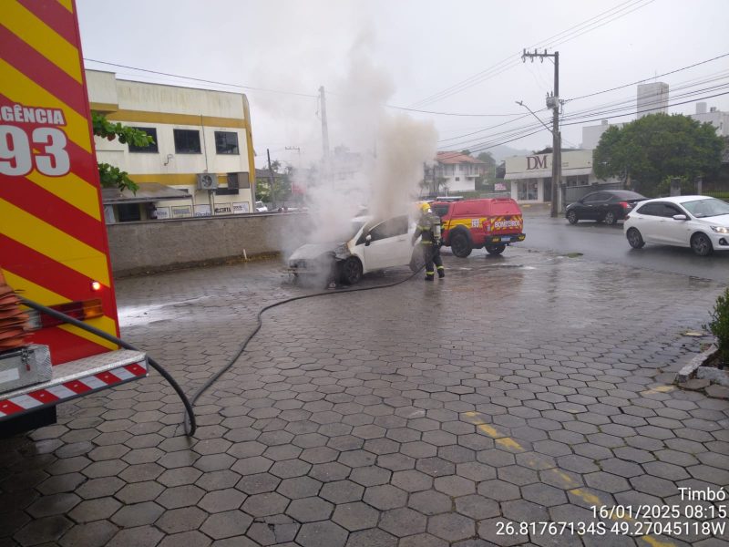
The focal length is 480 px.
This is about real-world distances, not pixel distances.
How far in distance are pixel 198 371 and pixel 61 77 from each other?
3.45 m

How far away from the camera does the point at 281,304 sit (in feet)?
30.1

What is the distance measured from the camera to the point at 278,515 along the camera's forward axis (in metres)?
2.90

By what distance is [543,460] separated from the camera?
3381mm

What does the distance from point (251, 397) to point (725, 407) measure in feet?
13.8

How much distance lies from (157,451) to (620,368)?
4512 mm

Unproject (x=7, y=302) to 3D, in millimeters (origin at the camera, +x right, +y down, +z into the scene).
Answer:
(-1841, 148, 2490)

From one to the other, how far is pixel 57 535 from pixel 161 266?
12.7 meters

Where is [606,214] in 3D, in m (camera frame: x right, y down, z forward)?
(11.34, -2.76, 22.62)

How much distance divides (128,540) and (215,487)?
0.60 metres

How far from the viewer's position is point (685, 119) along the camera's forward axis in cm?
3288

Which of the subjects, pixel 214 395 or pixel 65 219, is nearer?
pixel 65 219

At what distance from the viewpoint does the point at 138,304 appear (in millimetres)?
10023

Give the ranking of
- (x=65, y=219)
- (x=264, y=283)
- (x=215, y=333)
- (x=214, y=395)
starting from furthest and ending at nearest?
(x=264, y=283) → (x=215, y=333) → (x=214, y=395) → (x=65, y=219)

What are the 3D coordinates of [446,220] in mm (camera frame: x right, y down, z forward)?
(2622, -1695, 15344)

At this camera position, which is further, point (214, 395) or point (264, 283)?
point (264, 283)

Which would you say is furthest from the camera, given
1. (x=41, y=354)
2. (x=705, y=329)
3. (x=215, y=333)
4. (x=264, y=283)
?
(x=264, y=283)

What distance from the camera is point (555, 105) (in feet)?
101

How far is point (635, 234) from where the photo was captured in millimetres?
14688

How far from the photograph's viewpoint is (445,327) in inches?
275

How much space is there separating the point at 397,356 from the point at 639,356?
272 centimetres

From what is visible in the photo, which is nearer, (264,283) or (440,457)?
(440,457)

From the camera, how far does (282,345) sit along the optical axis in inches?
255
